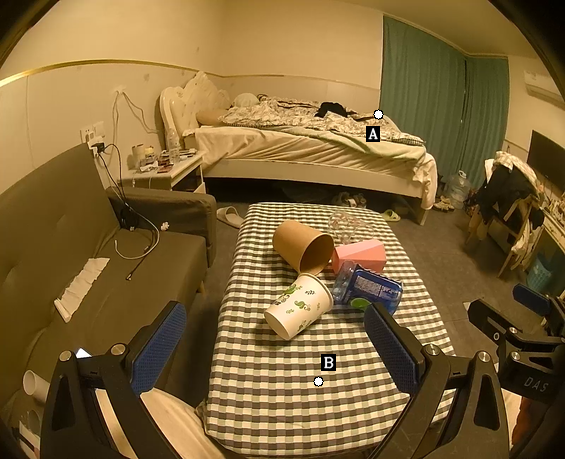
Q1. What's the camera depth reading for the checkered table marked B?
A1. 0.238m

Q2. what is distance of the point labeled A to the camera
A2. 2.303m

